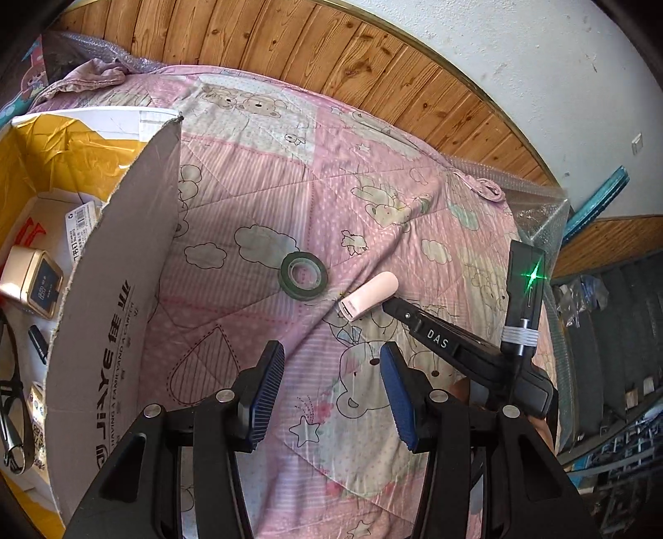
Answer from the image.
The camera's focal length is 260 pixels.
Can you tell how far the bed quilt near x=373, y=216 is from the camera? 13.4 inches
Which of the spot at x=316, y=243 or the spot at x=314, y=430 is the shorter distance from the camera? The spot at x=314, y=430
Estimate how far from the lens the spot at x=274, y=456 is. 6.4 inches
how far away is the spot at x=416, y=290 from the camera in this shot 12.3 inches
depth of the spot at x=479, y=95 15.4 inches
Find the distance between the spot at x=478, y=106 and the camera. 16.6 inches
